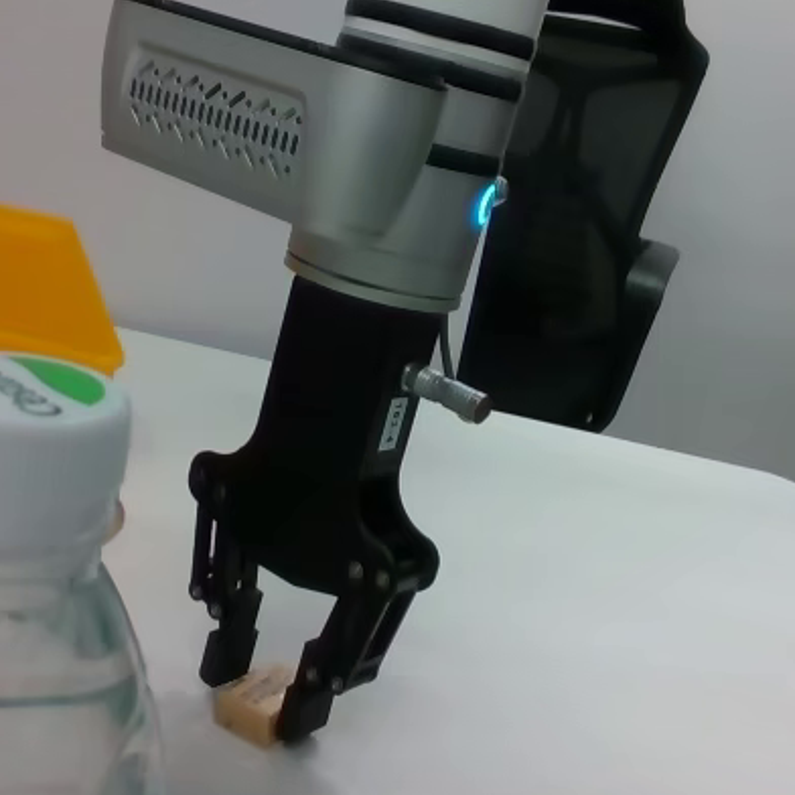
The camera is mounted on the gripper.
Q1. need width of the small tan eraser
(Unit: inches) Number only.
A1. 0.9

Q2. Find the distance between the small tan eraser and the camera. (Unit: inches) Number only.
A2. 16.1

